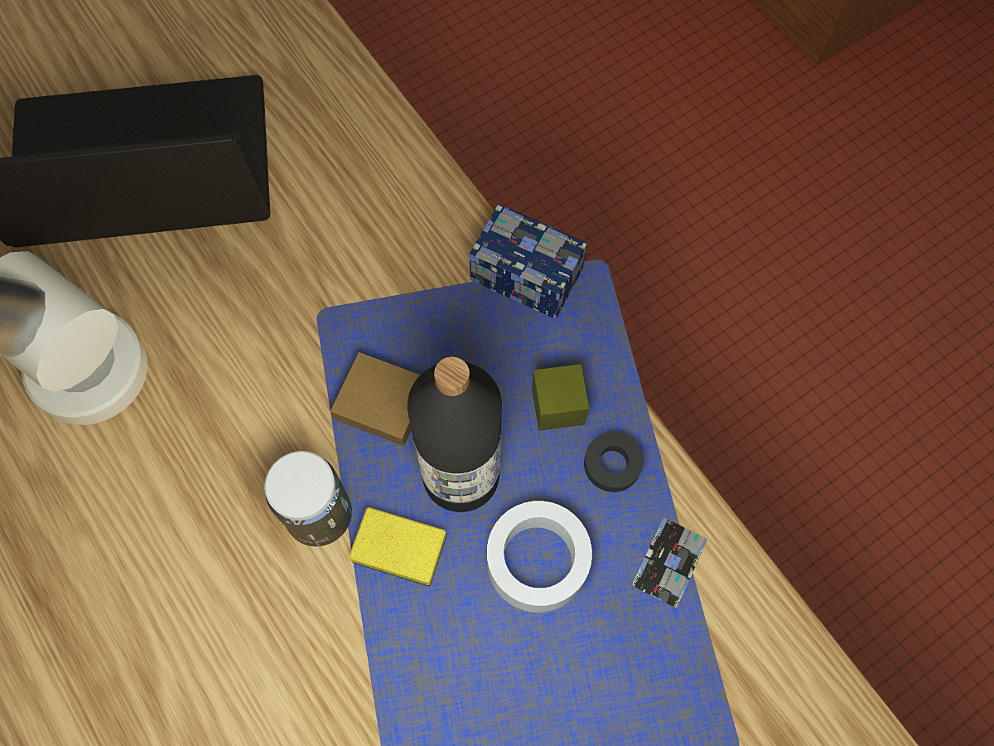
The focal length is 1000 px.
1. How far away from the viewer does the cube at (560, 397) sit?
112.3 cm.
2. Which is the more distant of the sponge at (398, 546) and the bottle at (456, 433)?
The sponge.
3. Estimate the camera's range to pixel (16, 375).
118.7 cm.
4. Is it the case that pixel (65, 114) is closer to the camera than pixel (588, 535)? (Y/N)
N.
